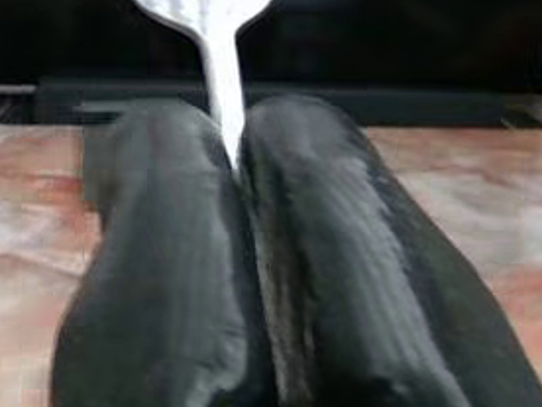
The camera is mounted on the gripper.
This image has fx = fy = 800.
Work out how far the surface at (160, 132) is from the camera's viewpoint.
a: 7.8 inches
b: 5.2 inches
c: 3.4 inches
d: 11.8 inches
c
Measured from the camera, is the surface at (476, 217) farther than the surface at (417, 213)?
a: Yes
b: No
a
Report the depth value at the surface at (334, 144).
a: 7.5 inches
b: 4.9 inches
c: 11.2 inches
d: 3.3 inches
d
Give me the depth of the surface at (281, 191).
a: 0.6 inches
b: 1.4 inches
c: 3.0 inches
c
